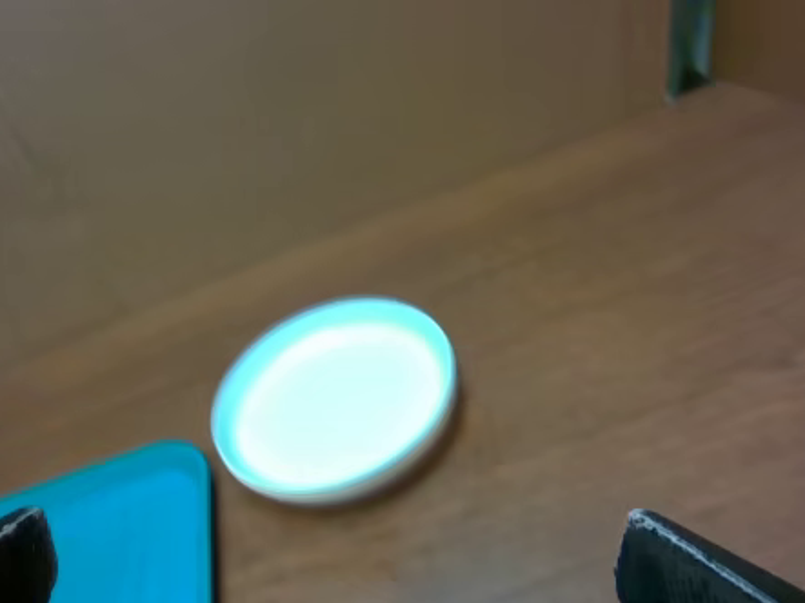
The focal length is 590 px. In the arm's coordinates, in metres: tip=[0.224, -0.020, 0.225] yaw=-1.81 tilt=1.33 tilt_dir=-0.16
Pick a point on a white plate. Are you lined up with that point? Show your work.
White plate: at (335, 393)
Spot straight below the gripper: below the picture
Offset right in the picture ≈ -0.075 m
Offset up in the picture ≈ 0.273 m
Picture right, in the arm's axes = (cos(yaw), sin(yaw)) = (cos(-1.81), sin(-1.81)) = (-0.237, -0.972)
Picture up, in the arm's axes = (-sin(yaw), cos(yaw)) = (0.972, -0.237)
Move = offset right × picture right + offset up × picture up = -0.075 × (-0.237, -0.972) + 0.273 × (0.972, -0.237) = (0.283, 0.008) m
Target = tip + move = (0.224, -0.020) + (0.283, 0.008) = (0.507, -0.012) m
Length of the move = √(0.283² + 0.008²) = 0.283 m
Lined up (within 0.02 m)? 0.283 ≥ 0.02, so no
